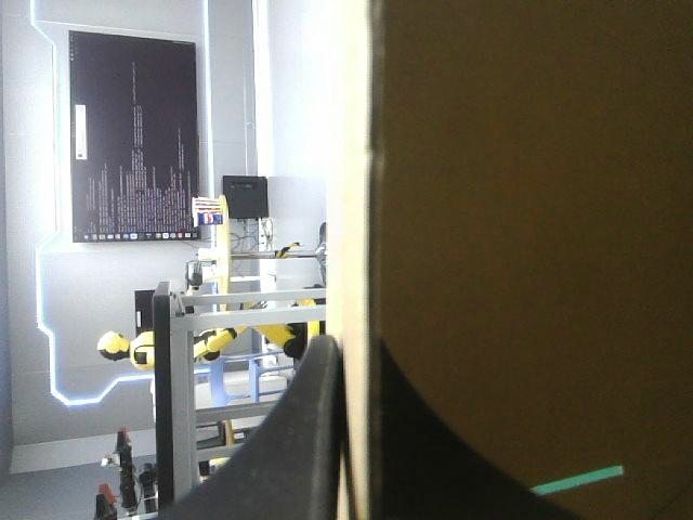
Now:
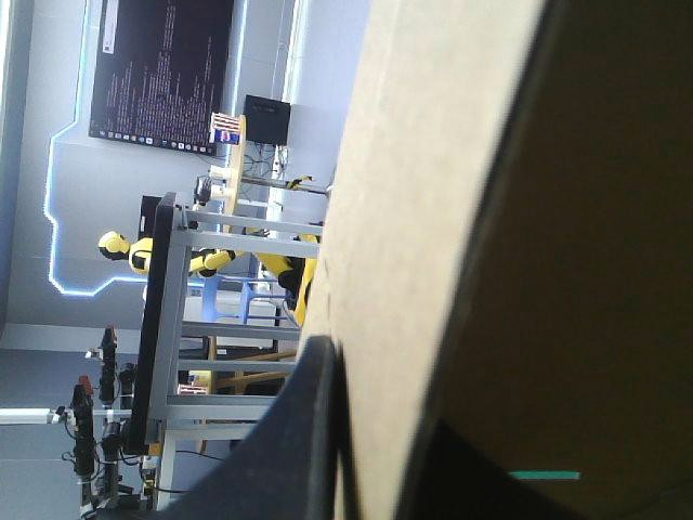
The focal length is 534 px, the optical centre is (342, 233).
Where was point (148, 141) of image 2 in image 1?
[133, 236]
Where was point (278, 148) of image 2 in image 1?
[262, 221]
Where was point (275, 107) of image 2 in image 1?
[252, 183]
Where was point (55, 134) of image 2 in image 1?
[39, 246]
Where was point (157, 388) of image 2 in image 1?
[180, 482]
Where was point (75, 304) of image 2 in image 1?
[82, 414]
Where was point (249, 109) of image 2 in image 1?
[227, 189]
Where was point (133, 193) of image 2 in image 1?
[125, 290]
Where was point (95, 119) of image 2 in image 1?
[77, 225]
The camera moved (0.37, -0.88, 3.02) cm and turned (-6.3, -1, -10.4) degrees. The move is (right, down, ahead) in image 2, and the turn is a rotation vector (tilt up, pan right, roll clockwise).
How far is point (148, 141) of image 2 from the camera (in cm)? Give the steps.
Same point in image 1: (133, 236)
Lens distortion: small
With the camera's turn undone = (133, 236) rotated by (6.3, 1, 10.4) degrees = (150, 140)
Disparity in x = 150 − 148 = 2 px, too small to triangulate
Estimated depth ≈ 582.2 cm
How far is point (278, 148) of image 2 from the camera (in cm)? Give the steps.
Same point in image 1: (262, 221)
Lens distortion: small
With the camera's turn undone = (262, 221) rotated by (6.3, 1, 10.4) degrees = (280, 149)
Disparity in x = 280 − 278 = 2 px, too small to triangulate
Estimated depth ≈ 608.8 cm
